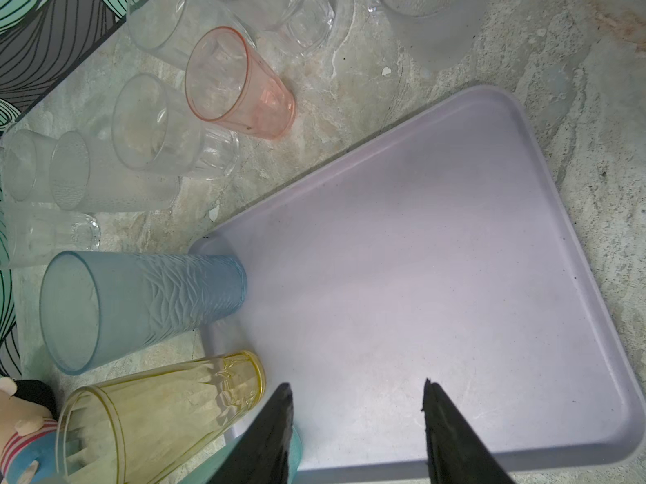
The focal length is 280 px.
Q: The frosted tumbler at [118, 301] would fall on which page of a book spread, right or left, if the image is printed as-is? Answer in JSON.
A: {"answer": "left"}
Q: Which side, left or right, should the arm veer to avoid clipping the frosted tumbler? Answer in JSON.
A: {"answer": "right"}
